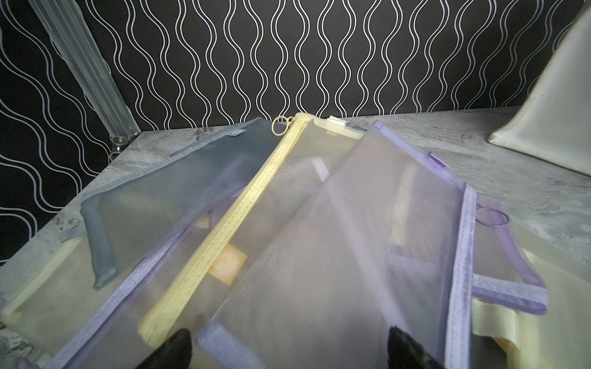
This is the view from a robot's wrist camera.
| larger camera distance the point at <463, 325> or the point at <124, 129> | the point at <124, 129> |
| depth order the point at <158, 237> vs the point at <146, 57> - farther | the point at <146, 57> |
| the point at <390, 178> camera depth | 7.6 in |
